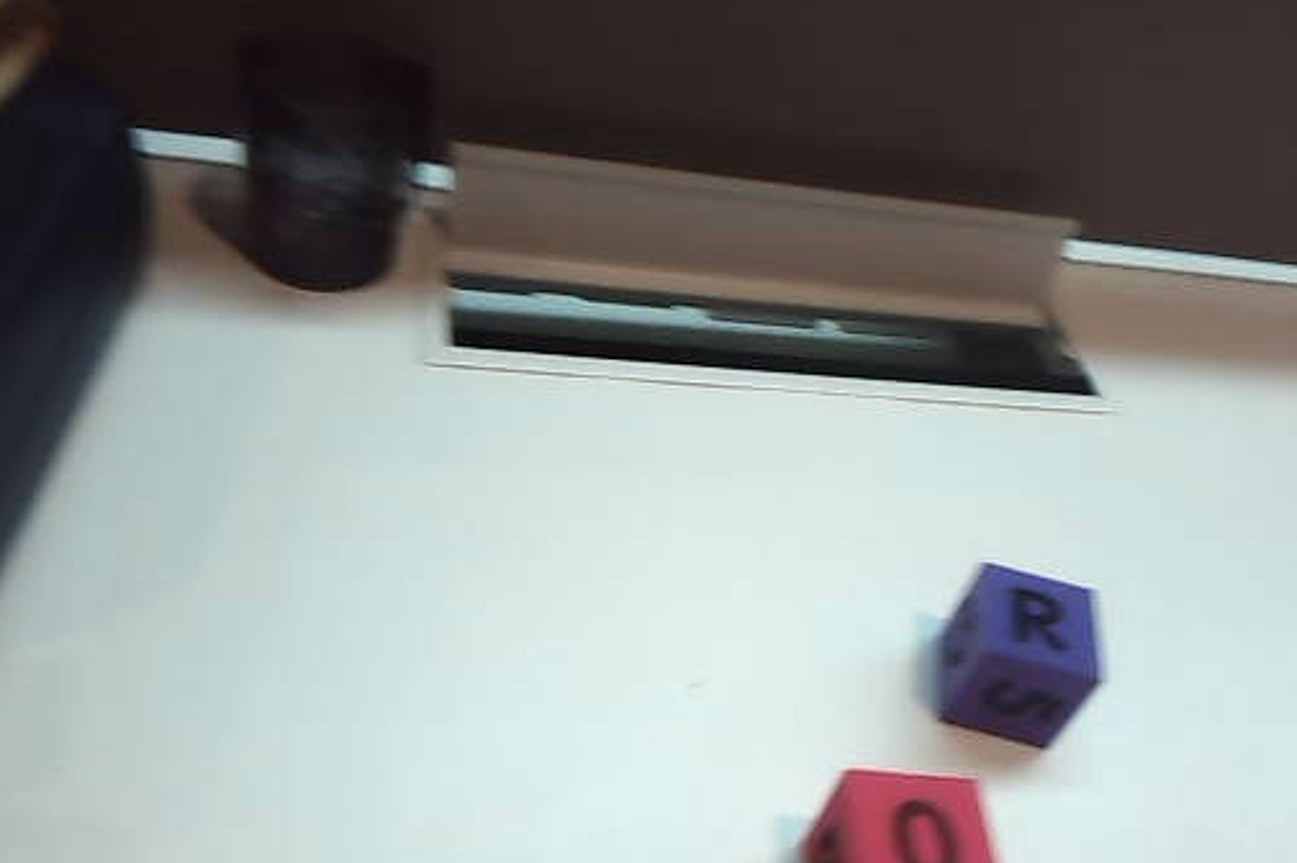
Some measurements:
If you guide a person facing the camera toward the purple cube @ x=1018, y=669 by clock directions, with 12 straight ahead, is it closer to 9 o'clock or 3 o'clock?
9 o'clock
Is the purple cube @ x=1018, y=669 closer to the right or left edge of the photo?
right
